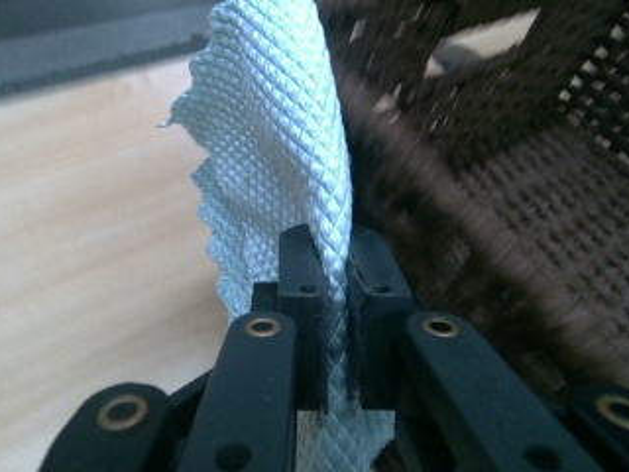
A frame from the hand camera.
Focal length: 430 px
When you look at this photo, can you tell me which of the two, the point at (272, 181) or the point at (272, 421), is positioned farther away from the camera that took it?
the point at (272, 181)
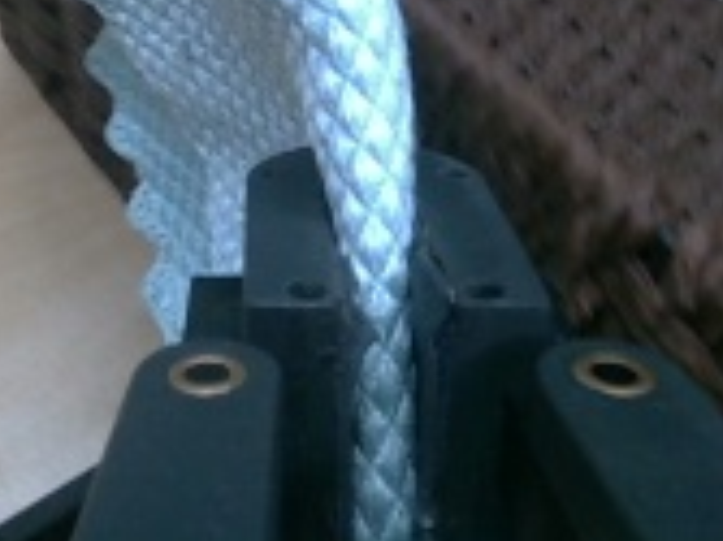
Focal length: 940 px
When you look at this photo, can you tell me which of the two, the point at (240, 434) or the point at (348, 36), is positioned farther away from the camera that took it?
the point at (348, 36)
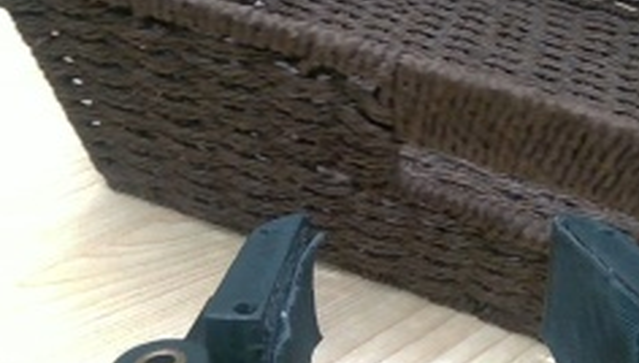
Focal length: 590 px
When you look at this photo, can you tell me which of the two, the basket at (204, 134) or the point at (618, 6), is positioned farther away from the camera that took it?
the point at (618, 6)
